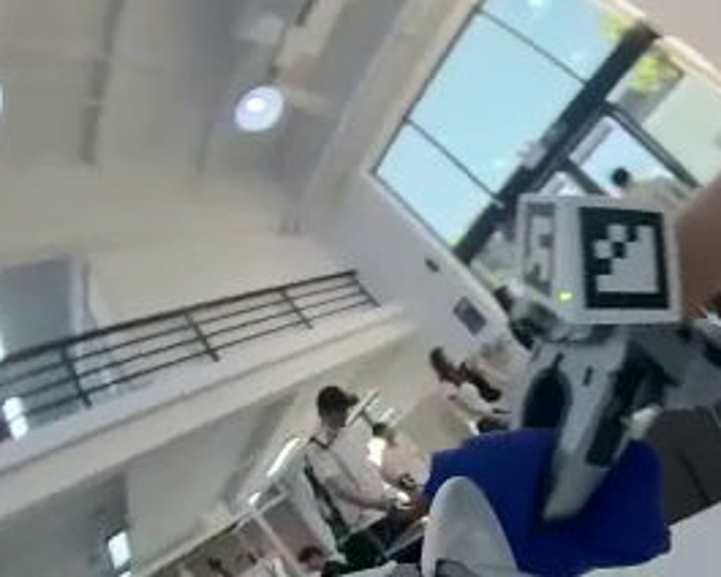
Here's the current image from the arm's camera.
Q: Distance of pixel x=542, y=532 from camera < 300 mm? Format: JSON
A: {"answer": true}
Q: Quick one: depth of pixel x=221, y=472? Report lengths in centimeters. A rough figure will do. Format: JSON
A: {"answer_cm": 439}
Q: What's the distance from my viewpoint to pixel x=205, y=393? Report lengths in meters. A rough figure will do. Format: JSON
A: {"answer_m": 3.48}
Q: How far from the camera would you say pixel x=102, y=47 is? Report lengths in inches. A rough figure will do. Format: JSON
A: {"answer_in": 159}
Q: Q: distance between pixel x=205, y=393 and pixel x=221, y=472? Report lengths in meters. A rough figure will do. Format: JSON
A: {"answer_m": 1.51}
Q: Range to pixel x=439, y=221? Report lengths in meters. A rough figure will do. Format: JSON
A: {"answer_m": 5.47}
